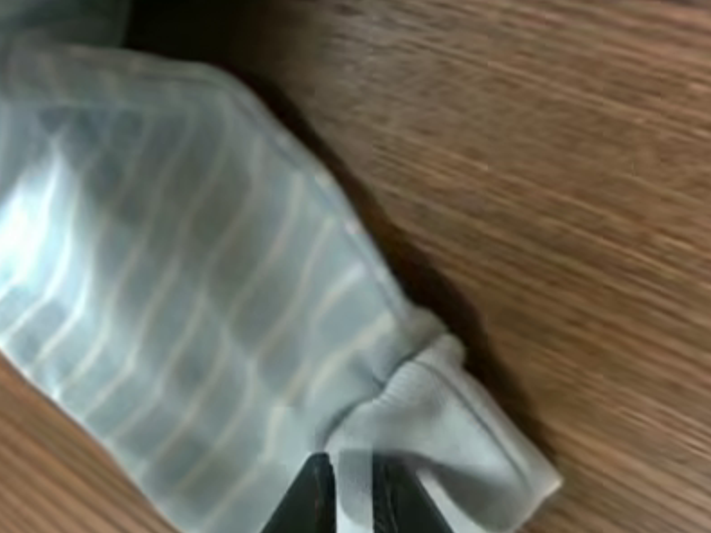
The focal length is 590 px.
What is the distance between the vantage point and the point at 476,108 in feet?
0.295

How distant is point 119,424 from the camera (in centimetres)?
14.1

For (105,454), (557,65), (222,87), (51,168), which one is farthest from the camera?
(105,454)

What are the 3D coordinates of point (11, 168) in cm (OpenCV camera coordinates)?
(-7.9, -2.3, 13.5)

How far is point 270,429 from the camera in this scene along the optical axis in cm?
11.9

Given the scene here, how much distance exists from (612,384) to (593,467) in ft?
0.050

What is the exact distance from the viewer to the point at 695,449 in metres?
0.086

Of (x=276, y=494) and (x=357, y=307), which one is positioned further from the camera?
(x=276, y=494)

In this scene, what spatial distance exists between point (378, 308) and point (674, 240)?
46mm

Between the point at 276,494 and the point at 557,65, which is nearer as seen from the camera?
the point at 557,65

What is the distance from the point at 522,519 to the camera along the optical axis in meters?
0.096

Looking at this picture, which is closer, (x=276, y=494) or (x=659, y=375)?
(x=659, y=375)

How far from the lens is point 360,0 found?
9.5cm

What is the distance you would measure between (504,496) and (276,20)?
3.53 inches

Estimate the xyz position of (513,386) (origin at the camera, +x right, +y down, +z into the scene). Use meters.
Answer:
(0.027, 0.020, 0.097)

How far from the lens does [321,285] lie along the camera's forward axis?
10.5 cm

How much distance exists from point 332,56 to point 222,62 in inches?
0.94

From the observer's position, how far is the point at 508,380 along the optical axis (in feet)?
0.320

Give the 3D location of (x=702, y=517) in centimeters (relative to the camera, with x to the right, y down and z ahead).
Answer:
(5.3, 3.9, 8.8)

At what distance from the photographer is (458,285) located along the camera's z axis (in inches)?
3.85

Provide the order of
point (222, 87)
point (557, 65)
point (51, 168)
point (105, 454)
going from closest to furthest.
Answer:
point (557, 65) → point (222, 87) → point (51, 168) → point (105, 454)

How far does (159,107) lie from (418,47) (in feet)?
0.169

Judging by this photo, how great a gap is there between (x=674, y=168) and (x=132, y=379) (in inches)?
4.63
